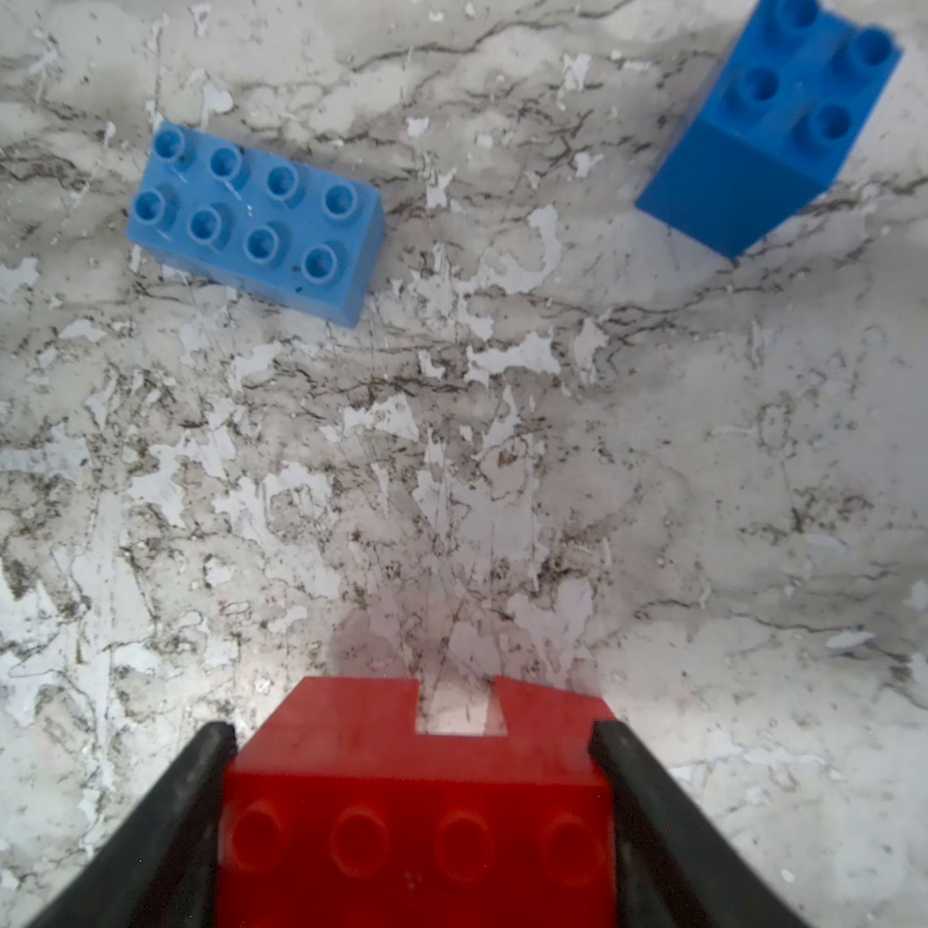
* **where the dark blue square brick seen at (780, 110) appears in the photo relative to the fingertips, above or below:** above
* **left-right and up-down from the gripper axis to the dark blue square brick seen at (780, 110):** right: 0.081 m; up: 0.101 m
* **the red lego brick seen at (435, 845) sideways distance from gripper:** right: 0.004 m
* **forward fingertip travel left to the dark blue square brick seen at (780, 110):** 0.070 m
